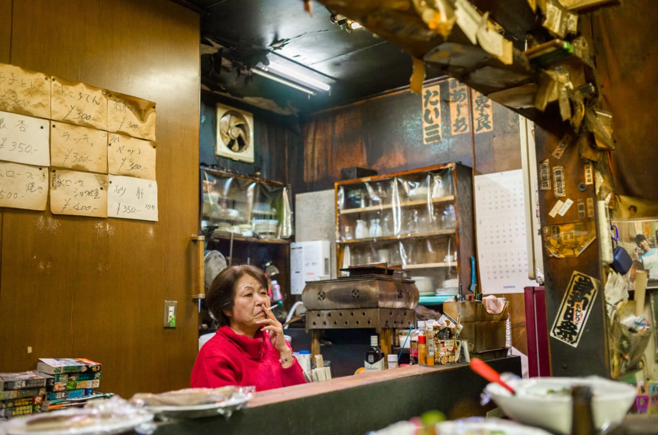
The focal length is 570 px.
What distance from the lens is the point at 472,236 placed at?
18.0 ft

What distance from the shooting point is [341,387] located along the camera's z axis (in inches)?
75.0

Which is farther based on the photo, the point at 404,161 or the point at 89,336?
the point at 404,161

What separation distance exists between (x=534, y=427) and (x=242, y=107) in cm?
542

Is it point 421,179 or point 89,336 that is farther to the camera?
point 421,179

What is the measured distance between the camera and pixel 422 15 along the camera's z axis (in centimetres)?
148

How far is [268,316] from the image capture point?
3127mm

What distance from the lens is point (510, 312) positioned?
512 cm

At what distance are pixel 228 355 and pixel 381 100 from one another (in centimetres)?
420

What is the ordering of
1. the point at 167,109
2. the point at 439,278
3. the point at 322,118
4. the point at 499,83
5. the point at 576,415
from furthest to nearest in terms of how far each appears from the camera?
the point at 322,118
the point at 439,278
the point at 167,109
the point at 499,83
the point at 576,415

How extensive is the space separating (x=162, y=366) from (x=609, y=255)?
8.56 feet

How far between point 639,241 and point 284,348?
5.76ft

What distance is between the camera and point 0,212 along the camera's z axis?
2.89 m

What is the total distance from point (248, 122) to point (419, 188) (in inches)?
81.3

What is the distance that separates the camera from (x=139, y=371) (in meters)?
3.39

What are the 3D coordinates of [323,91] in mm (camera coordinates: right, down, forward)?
(-63, -1379, 6258)

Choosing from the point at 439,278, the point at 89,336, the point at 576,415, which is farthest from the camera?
the point at 439,278

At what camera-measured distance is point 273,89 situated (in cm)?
611

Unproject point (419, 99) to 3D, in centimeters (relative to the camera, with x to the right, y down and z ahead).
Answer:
(96, -125, 607)

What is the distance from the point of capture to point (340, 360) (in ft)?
12.7

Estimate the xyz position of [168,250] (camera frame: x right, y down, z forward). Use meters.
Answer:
(-1.03, 0.21, 3.66)

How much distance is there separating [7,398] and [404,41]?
86.9 inches

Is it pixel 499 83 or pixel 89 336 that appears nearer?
pixel 499 83
